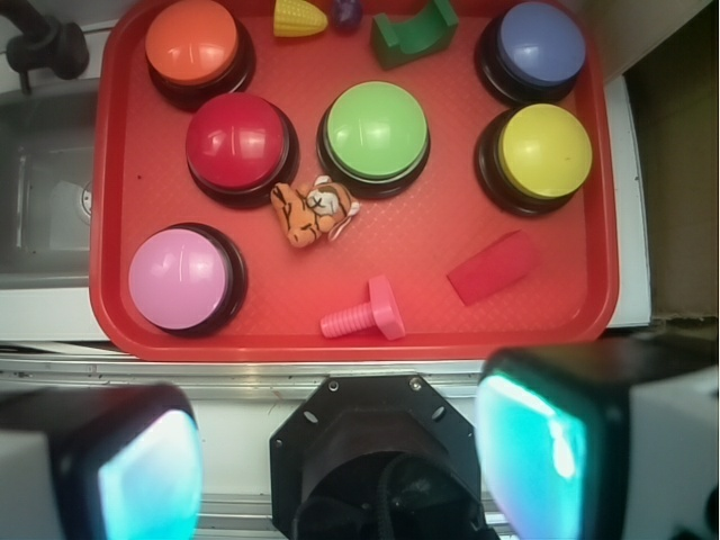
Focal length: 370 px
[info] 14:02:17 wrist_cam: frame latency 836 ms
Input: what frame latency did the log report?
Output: the log reported a frame latency of 836 ms.
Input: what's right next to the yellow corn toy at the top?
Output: a small purple toy
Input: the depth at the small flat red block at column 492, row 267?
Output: 279 mm.
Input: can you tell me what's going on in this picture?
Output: a red tray holds a bunch of colorful round push buttons with black bases, along with some small toys and blocks. the tray sits beside a grey sink with a dark faucet. parts of a gripper with glowing bluish-green pads show at the bottom.
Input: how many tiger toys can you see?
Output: there's one tiger toy.
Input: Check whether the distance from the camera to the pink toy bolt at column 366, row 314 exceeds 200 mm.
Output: Yep.
